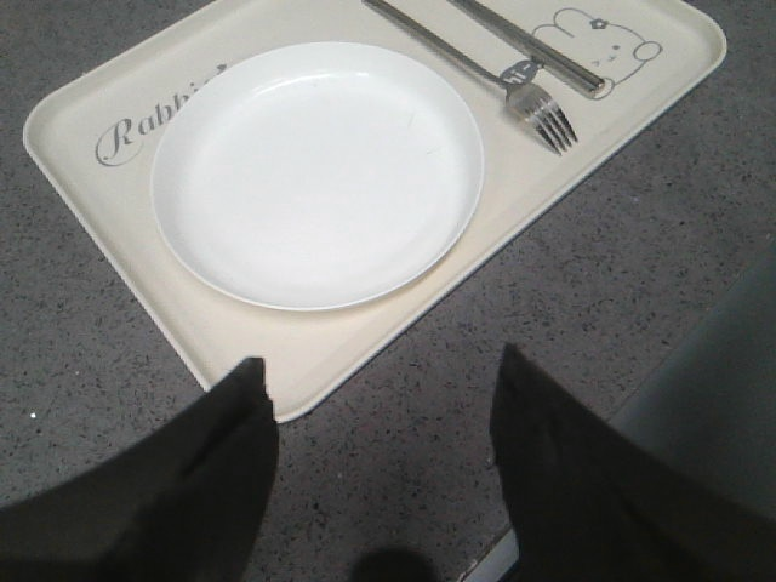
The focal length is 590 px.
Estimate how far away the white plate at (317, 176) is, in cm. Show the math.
Actual size ≈ 18.3 cm
Opposite edges: (152, 175), (483, 175)
Size in pixels = 483 - 152 = 331 px
Depth = focal length × actual size / size in pixels = 590 × 18.3 / 331 = 32.6 cm
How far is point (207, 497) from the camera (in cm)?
8.3
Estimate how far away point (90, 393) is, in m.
0.294
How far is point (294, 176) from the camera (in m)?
0.348
